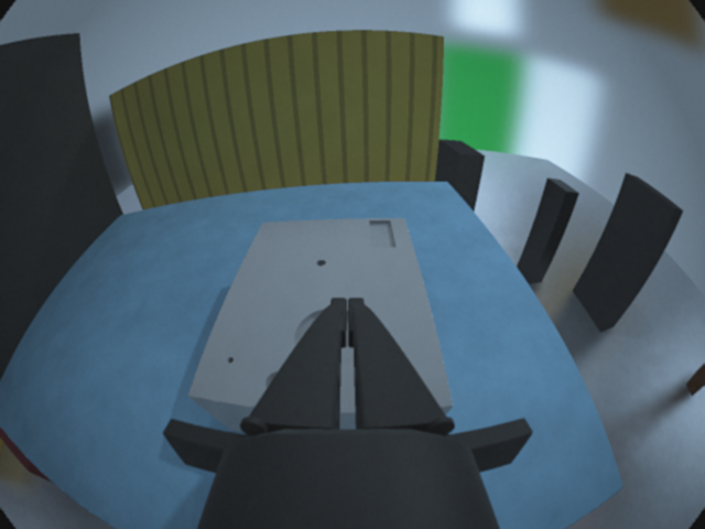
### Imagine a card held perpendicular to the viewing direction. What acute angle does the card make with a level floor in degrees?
Approximately 51°

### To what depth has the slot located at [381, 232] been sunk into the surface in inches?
Approximately 0.2 inches

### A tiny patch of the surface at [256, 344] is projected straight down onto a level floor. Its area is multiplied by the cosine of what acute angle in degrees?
Approximately 0°

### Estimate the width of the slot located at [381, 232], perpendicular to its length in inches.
Approximately 0.9 inches

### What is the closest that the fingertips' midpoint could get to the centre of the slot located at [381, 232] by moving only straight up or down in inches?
Approximately 5.7 inches

